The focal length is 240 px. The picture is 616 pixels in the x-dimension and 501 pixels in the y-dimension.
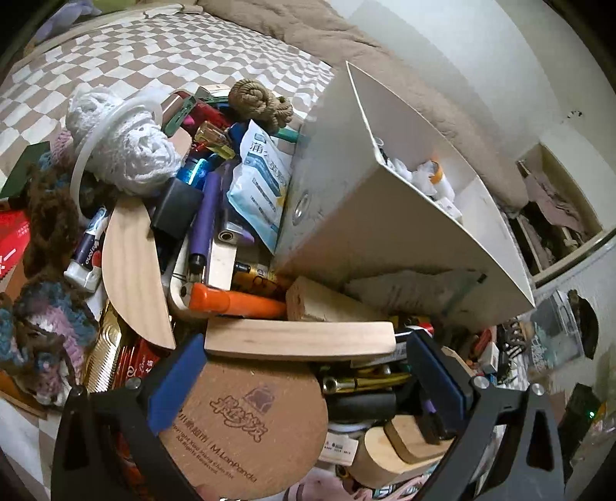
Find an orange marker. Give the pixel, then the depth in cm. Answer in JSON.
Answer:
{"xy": [235, 303], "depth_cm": 10.0}

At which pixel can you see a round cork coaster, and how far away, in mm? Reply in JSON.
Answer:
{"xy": [246, 424], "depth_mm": 95}

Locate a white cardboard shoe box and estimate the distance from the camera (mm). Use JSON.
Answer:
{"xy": [389, 231], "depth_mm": 109}

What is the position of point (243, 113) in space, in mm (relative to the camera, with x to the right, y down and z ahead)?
(-60, -146, 190)

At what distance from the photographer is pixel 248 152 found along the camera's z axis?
0.151m

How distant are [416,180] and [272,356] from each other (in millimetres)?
324

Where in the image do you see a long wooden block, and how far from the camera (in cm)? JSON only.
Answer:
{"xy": [300, 335], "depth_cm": 10.9}

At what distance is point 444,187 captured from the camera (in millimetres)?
321

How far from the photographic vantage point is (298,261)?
0.453 ft

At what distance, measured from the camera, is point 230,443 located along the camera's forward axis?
0.086m

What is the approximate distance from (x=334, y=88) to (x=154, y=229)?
21.3cm

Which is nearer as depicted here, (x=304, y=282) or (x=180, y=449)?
(x=180, y=449)

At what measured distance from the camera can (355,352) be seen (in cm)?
10.8

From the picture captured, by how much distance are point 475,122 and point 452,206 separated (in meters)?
1.075

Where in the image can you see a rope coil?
(260, 102)

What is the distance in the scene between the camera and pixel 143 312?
0.085 m

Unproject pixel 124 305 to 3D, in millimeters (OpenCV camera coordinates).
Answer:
(-80, 18, 81)

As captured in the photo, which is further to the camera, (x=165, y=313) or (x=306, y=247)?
(x=306, y=247)

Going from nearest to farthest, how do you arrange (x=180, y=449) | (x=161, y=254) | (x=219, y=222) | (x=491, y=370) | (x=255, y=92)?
(x=180, y=449)
(x=161, y=254)
(x=219, y=222)
(x=255, y=92)
(x=491, y=370)

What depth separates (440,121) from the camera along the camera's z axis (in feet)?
2.422

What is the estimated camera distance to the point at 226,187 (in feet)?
0.440

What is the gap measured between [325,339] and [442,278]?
87 millimetres
